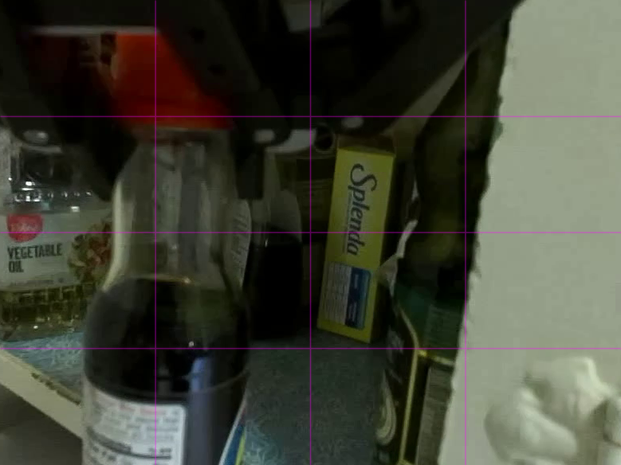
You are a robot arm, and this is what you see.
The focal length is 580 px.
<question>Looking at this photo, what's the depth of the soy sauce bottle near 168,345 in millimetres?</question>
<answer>147mm</answer>
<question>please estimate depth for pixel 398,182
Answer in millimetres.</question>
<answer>436mm</answer>
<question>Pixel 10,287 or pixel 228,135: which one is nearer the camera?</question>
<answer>Pixel 228,135</answer>
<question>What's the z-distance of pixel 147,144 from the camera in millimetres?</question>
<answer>147mm</answer>
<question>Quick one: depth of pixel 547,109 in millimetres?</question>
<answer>152mm</answer>
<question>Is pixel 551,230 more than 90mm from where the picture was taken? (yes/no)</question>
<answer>Yes</answer>
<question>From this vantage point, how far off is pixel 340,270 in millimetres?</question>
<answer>455mm</answer>
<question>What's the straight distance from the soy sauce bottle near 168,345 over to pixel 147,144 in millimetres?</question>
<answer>51mm</answer>
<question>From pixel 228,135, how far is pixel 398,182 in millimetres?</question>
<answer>299mm</answer>
